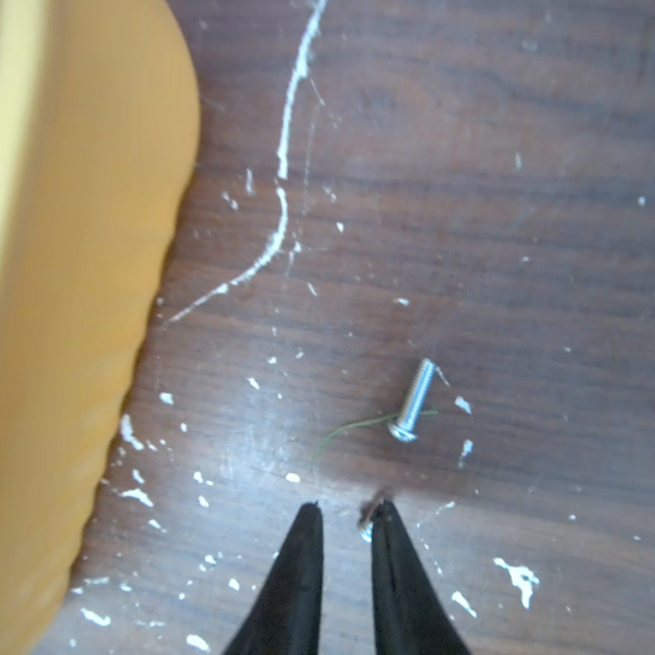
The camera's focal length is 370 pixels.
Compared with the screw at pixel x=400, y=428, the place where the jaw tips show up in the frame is lower.
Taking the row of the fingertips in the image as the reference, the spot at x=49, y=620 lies below it.
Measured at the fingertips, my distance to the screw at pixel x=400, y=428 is 3 cm.
